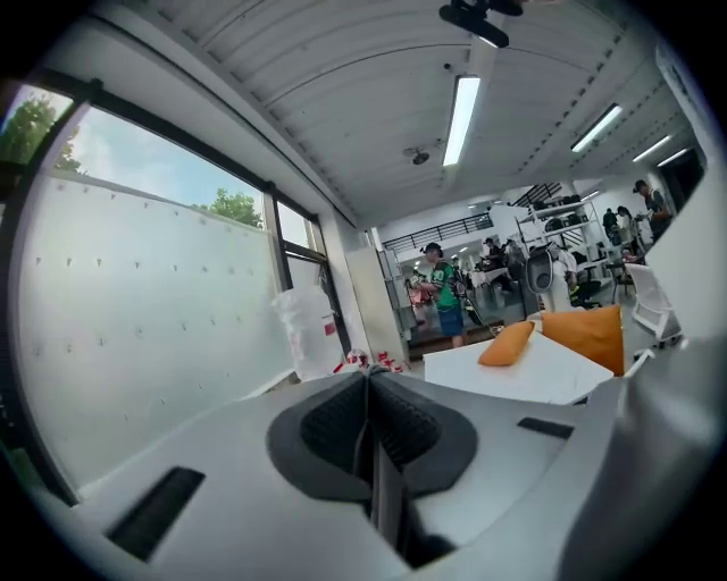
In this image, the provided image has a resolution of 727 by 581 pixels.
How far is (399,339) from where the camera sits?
202.6 cm

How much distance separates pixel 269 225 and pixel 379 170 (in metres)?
1.656

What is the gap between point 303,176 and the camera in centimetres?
154.7

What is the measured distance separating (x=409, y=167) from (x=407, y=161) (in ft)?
0.439

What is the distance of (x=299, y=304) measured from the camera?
2.613 feet

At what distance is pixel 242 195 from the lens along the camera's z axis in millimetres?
1144

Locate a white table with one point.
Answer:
(534,369)

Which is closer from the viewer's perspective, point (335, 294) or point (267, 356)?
point (267, 356)

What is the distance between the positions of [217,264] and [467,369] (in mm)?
1505

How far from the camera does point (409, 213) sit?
3.022 metres

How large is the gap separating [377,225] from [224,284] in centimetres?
294.5

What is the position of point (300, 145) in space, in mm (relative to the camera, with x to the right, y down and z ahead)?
(-635, -1453, 1350)

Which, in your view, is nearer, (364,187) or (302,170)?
(302,170)

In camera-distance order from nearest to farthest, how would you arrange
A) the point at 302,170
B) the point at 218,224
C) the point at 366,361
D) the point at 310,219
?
the point at 218,224, the point at 302,170, the point at 366,361, the point at 310,219

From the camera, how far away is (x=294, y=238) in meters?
1.829

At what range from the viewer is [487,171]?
232.8cm

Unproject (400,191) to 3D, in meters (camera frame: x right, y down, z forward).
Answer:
(0.631, -1.718, 2.675)

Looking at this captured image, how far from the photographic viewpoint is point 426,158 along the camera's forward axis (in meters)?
1.467
